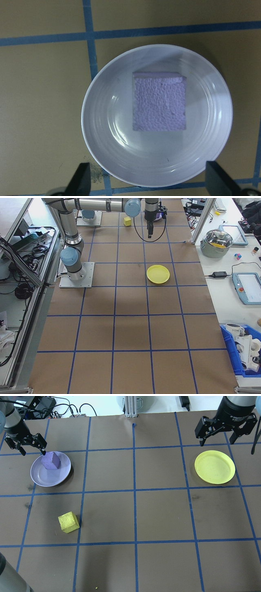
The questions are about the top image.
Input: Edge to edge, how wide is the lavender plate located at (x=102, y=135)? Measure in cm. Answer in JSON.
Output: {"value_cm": 19.8}
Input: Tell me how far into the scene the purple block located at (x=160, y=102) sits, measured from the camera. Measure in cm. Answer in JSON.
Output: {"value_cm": 20.0}
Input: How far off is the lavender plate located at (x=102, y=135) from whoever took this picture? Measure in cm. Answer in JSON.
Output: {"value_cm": 26.7}
